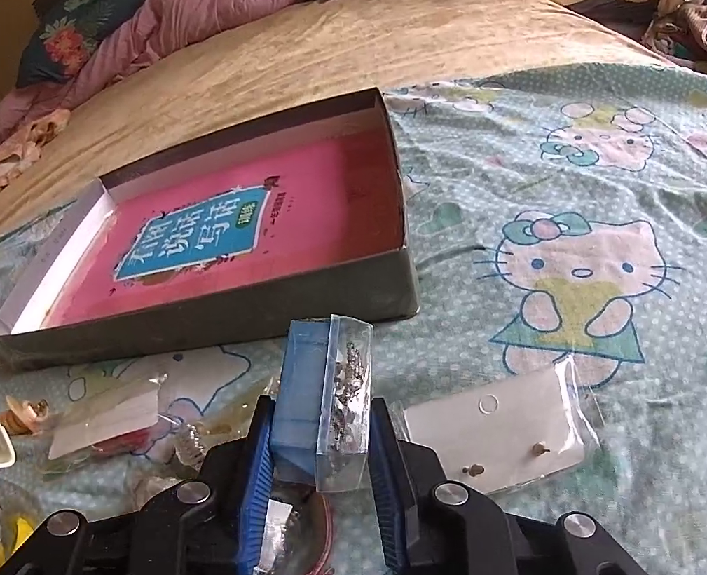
Question: i need the depth for the blue jewelry box at pixel 320,401
Give it in m.
Answer: 0.106

Question: Along the viewing direction, how far away is the bedspread at pixel 639,181? Give it in m.
Answer: 0.236

Question: How much further from the lens than the spot at 502,300 is the spot at 23,89? Give it in m.
Answer: 0.827

Question: If I'm looking through this camera, how far away is the spot at 123,362? Give it in m.
Answer: 0.229

Question: Give me the range from the camera to the spot at 38,518. Give it in m.
Answer: 0.161

